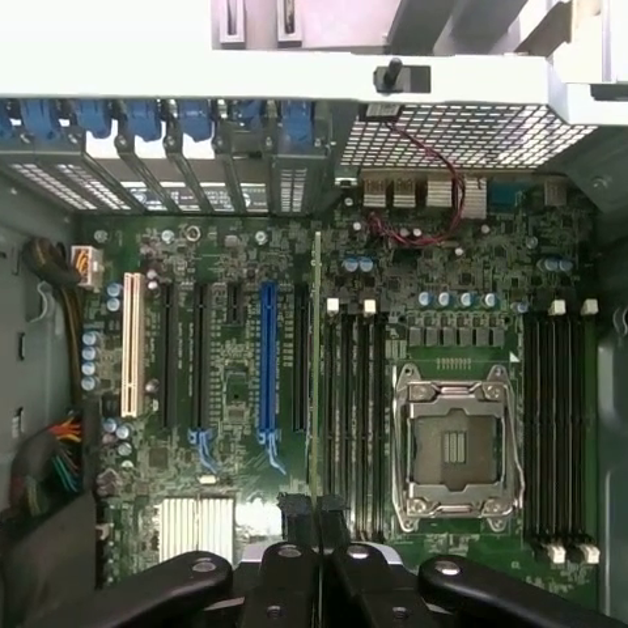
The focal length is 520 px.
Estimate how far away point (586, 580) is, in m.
0.32
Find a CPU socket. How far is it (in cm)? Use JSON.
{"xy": [454, 441], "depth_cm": 31.7}
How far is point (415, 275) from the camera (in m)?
0.32
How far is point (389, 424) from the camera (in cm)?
31.9
